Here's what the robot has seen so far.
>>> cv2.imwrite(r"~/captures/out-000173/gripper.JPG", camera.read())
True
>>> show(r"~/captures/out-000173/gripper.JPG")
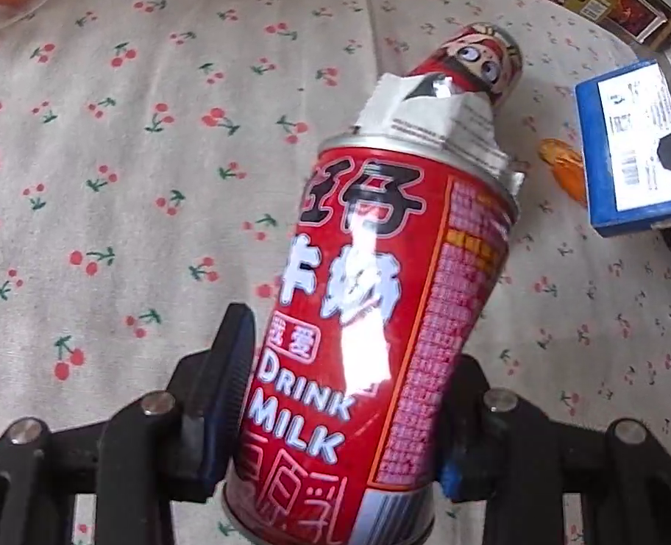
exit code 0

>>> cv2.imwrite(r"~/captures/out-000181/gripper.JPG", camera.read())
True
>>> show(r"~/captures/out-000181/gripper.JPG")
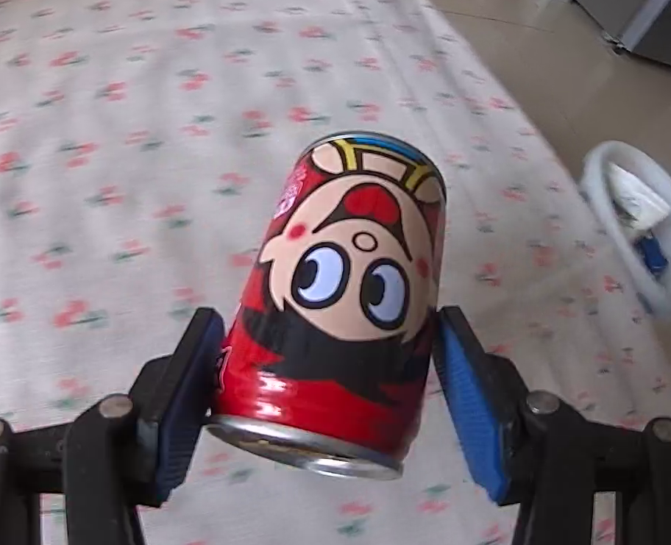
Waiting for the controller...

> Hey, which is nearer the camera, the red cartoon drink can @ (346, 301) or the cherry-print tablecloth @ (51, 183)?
the red cartoon drink can
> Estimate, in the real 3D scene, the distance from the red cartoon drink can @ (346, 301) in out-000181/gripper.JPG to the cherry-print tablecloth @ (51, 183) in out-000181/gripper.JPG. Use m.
around 0.159 m
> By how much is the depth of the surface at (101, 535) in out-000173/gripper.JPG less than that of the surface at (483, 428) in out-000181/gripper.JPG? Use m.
0.029 m
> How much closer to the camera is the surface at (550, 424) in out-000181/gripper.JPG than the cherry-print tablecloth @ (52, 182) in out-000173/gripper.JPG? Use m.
0.095 m
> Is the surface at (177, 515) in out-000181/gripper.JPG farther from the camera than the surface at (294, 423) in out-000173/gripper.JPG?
yes
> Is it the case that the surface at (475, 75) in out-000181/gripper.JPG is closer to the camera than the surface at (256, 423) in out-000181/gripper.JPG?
no
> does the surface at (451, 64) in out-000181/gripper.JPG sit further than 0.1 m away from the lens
yes
